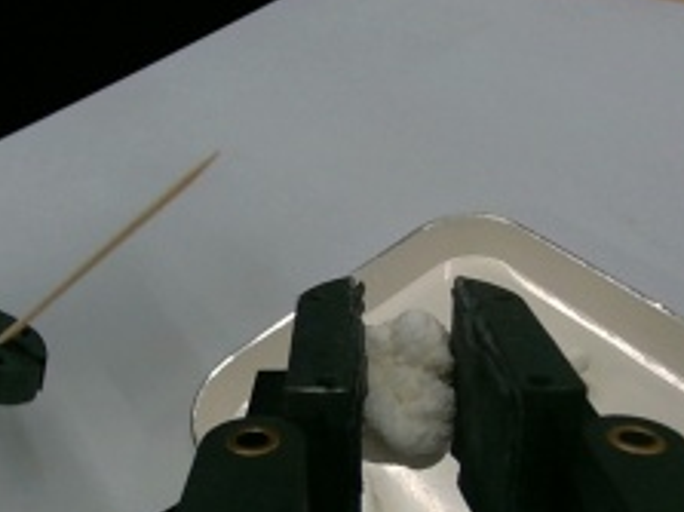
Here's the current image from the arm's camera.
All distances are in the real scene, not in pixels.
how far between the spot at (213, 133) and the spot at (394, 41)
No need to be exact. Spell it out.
One hundred thirty-nine millimetres.
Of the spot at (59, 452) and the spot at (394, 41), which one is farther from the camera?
The spot at (394, 41).
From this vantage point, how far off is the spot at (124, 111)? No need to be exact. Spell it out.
Four hundred seventy-eight millimetres.
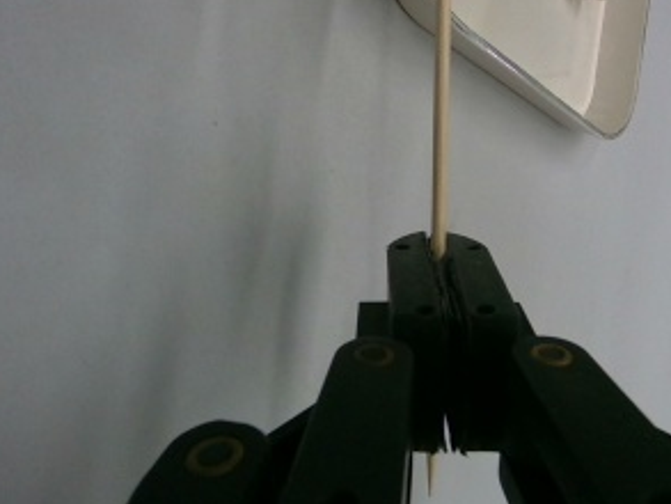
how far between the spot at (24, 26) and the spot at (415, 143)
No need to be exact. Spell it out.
Ninety-seven millimetres.
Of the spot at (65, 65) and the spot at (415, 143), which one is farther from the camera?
The spot at (415, 143).
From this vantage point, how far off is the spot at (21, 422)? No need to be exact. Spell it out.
Ninety-two millimetres.
